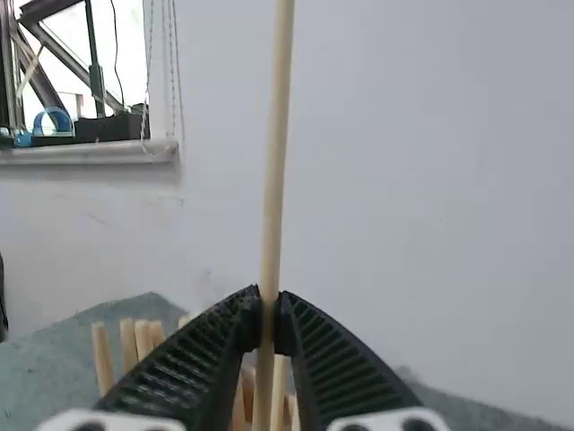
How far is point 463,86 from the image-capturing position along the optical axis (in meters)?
0.378

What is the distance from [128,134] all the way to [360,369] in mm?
687

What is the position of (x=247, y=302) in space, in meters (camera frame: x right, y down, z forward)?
(-0.010, 0.026, 0.116)

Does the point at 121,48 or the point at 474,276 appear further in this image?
the point at 121,48

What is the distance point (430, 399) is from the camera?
40.0cm

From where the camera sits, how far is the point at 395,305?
0.444 meters

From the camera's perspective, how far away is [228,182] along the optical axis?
0.564 meters

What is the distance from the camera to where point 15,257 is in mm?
979

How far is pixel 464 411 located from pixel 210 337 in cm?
36.7

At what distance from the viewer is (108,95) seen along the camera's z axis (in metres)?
0.836

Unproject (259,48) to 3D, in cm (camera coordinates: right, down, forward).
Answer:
(-2.8, -19.9, 50.2)

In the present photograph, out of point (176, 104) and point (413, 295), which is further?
point (176, 104)

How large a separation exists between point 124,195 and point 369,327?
46.8 centimetres

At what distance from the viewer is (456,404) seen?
0.388 m

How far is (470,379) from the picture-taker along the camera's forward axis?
1.320 ft

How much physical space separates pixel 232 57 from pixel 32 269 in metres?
0.732

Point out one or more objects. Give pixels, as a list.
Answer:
- slim pale wooden chopstick (273, 135)

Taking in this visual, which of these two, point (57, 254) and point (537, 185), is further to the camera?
point (57, 254)
